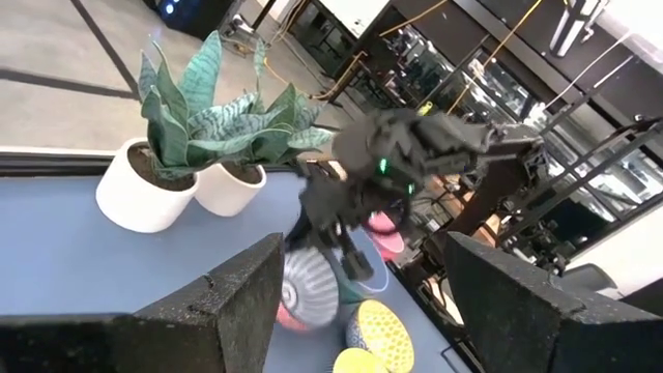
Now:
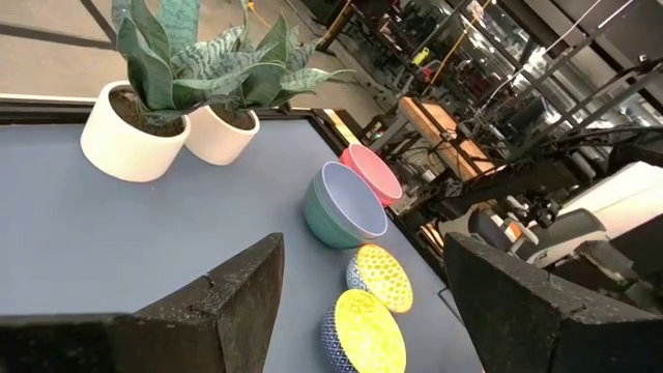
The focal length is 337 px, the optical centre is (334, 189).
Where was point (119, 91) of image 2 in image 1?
[137, 147]
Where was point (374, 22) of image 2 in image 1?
[380, 77]
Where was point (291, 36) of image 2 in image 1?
[300, 99]
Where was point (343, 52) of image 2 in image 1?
[350, 103]
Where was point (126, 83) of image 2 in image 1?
[145, 140]
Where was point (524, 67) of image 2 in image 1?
[525, 121]
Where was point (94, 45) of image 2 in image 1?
[117, 94]
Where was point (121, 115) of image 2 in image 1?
[137, 170]
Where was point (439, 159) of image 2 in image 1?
[443, 209]
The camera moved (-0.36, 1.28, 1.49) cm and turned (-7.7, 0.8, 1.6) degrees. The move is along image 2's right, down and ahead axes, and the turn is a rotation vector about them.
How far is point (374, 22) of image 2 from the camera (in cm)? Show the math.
In image 1: (380, 77)
Lens distortion: small
With the camera's turn undone = (380, 77) rotated by (7.7, -0.8, -1.6) degrees = (374, 23)
Shift in y = 23 - 22 = 1 px, too small to triangulate
Depth ≈ 403.6 cm
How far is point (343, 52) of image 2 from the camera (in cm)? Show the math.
In image 1: (350, 103)
Lens distortion: small
With the camera's turn undone = (350, 103) rotated by (7.7, -0.8, -1.6) degrees = (343, 52)
Shift in x = 343 - 343 = 0 px, too small to triangulate
Depth ≈ 442.5 cm
